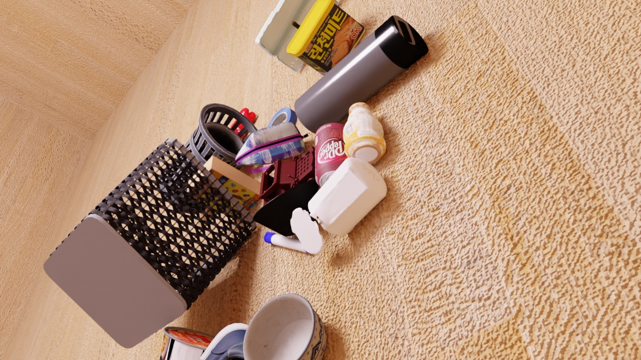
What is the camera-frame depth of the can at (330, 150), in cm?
86.7
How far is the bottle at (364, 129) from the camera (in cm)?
83.6
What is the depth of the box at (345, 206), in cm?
77.5
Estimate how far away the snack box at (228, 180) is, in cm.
109.4
